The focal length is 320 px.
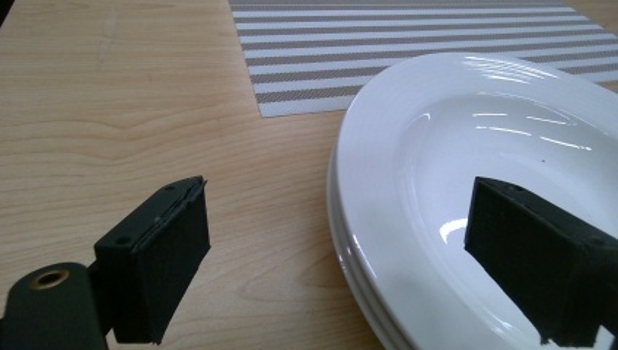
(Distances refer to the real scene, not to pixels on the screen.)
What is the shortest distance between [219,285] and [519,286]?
0.12 m

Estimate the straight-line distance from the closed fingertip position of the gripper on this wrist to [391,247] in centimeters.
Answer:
2.8

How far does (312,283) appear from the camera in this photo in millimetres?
153

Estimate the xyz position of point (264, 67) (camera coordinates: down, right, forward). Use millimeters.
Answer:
(-85, -35, 251)

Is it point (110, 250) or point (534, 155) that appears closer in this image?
point (110, 250)

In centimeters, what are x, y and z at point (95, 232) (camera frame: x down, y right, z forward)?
(2.8, -10.5, 15.5)

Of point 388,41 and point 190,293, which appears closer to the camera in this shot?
point 190,293

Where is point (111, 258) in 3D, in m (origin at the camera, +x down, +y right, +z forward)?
(0.016, -0.038, 0.060)

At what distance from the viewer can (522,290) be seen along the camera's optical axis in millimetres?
74

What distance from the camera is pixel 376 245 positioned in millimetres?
115

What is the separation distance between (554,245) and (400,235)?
0.188ft

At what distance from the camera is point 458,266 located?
14.8 centimetres

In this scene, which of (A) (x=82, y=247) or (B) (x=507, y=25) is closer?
(A) (x=82, y=247)

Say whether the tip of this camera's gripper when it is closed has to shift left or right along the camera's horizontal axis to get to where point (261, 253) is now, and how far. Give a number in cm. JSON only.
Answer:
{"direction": "left", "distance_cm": 3.3}

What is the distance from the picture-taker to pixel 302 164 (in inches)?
7.78

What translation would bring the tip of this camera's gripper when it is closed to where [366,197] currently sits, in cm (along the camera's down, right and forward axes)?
(0.1, 1.3, 1.3)

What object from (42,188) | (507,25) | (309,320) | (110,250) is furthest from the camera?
(507,25)

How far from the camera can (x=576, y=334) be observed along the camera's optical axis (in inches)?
2.57

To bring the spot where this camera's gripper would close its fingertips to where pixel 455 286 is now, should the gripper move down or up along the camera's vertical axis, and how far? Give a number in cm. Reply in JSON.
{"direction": "down", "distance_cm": 3.2}

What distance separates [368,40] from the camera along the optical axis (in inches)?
11.82

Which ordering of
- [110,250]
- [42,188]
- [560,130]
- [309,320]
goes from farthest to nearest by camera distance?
[560,130] > [42,188] > [309,320] > [110,250]

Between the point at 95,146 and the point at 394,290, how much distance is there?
0.18 meters

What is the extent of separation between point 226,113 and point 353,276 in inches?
5.76

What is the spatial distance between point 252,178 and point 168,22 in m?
0.18

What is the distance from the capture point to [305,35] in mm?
289

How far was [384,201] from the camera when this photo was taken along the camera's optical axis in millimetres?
128

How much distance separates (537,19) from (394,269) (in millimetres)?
441
